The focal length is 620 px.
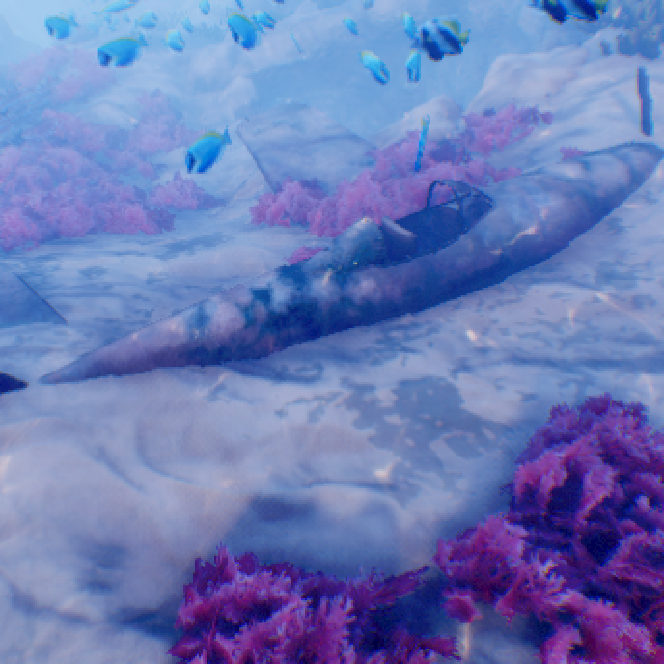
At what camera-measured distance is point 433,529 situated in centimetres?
483

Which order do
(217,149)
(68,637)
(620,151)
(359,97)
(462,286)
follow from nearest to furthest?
1. (68,637)
2. (217,149)
3. (462,286)
4. (620,151)
5. (359,97)

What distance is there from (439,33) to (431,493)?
4553 mm

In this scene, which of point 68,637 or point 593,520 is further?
point 593,520

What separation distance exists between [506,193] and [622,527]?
15.0 ft

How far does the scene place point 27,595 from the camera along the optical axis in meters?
4.12

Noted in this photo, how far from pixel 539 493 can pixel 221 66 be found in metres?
19.4

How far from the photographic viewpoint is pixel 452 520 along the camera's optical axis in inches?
193

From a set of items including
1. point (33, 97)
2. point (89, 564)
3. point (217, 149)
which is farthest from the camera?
point (33, 97)

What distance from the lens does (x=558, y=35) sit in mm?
13863

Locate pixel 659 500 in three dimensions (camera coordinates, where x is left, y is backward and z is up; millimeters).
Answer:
(-2024, -4601, -1026)

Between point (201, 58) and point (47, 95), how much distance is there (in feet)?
20.6

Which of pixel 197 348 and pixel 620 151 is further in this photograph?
pixel 620 151

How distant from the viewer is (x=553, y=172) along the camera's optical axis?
27.4 ft

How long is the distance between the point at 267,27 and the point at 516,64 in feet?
19.1

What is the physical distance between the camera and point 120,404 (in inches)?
219

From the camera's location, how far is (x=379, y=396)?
19.8 feet

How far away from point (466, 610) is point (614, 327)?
3.68 meters

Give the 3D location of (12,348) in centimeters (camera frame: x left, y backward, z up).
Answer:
(335, -607, -17)

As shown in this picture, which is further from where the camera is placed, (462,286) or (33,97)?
(33,97)

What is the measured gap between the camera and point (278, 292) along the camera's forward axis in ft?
21.6

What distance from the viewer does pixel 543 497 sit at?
15.3ft

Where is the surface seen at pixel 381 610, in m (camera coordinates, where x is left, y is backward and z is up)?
(-0.24, -4.11, -1.65)
